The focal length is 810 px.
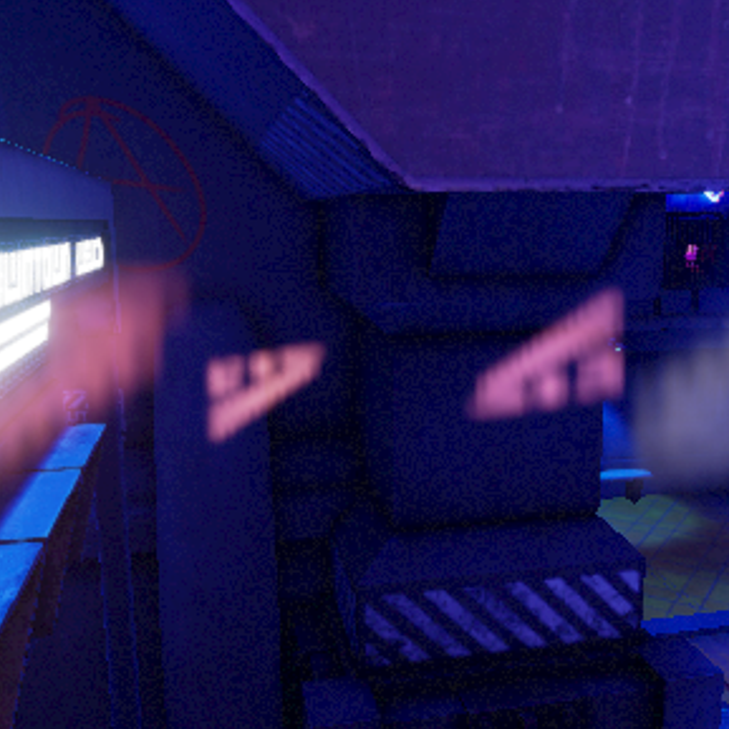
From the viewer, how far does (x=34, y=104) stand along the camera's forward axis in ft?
27.7

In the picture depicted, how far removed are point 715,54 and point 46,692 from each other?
29.5 feet

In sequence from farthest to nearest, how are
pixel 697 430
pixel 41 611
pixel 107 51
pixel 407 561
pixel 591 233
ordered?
1. pixel 697 430
2. pixel 107 51
3. pixel 407 561
4. pixel 591 233
5. pixel 41 611

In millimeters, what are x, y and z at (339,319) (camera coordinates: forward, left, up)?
(9403, 283, 519)

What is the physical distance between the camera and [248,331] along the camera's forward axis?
9.06 metres

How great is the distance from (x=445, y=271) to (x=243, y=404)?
2763 millimetres

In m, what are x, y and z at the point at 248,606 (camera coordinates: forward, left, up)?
(8.01, 1.14, -2.41)

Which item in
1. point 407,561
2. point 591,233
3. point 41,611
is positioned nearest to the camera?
point 41,611

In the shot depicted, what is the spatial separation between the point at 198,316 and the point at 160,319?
1.42 feet

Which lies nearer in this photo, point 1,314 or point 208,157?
point 1,314

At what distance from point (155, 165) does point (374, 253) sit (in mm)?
3154

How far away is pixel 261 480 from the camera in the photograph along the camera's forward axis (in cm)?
837

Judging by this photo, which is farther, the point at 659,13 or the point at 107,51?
the point at 107,51

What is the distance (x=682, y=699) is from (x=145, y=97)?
8128 millimetres

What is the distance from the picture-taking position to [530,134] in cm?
429

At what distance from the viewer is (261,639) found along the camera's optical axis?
26.5 ft

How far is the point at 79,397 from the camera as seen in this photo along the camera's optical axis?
9.02 m

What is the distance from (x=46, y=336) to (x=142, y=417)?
19.6 ft

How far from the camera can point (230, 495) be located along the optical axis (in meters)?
8.16

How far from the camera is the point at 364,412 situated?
900 centimetres

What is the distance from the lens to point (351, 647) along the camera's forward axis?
7919 mm

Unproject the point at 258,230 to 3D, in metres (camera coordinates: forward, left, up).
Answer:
(9.07, 1.17, 1.48)
